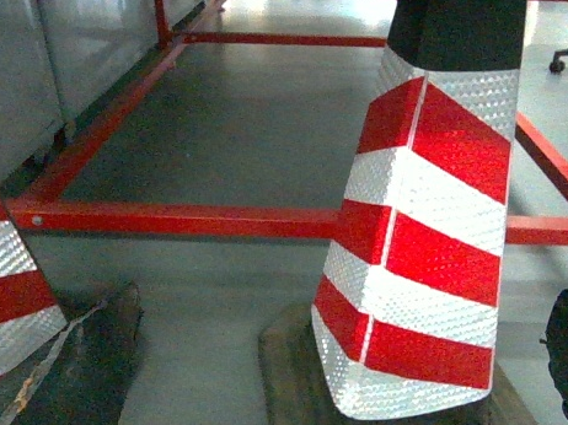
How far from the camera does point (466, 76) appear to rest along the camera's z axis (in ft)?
1.414

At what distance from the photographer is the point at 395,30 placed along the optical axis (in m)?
0.468

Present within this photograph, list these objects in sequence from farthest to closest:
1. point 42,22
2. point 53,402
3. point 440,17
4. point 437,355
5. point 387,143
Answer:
1. point 42,22
2. point 437,355
3. point 387,143
4. point 440,17
5. point 53,402

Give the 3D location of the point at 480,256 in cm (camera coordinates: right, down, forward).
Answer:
(20.8, 4.6, 52.1)

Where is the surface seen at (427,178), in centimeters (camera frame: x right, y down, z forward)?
(13.6, -3.2, 46.8)

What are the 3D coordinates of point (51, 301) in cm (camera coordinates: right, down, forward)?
(-30.0, 11.5, 65.2)

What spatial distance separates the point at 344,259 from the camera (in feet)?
1.964

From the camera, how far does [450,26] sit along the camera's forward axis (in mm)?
414

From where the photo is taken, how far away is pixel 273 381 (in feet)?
2.392

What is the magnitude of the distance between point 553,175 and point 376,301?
74.9 cm

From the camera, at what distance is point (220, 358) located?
2.616ft

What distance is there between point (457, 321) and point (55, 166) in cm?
83.9

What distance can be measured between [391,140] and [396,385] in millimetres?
295

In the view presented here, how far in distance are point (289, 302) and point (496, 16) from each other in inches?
24.13

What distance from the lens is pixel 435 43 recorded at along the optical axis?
1.379 feet

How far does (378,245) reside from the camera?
0.508m

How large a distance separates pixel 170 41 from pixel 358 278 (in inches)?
67.77

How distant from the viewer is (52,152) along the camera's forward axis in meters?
1.296

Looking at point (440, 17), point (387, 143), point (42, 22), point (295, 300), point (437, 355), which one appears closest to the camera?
point (440, 17)

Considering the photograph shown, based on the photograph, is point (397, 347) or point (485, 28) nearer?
point (485, 28)

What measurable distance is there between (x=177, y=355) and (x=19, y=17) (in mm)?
805

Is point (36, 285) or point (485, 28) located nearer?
point (485, 28)

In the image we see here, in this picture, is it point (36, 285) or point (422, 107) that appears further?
point (36, 285)
